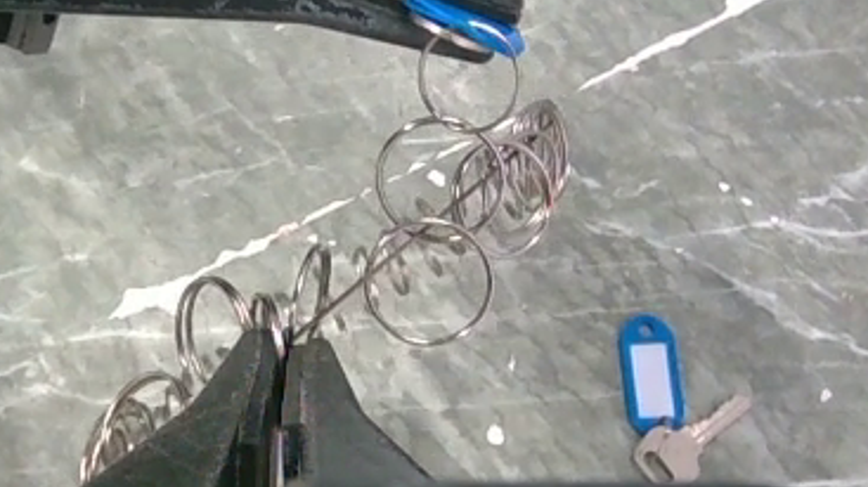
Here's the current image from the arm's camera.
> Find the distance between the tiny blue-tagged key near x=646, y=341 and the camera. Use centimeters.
37.6 cm from the camera.
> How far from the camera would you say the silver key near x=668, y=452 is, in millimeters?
Maybe 361 mm.
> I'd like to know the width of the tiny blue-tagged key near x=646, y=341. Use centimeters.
The tiny blue-tagged key near x=646, y=341: about 2.4 cm.
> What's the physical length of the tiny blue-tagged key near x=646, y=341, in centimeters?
4.5 cm or so.
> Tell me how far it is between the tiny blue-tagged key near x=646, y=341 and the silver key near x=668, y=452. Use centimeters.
Around 4.4 cm, point to point.
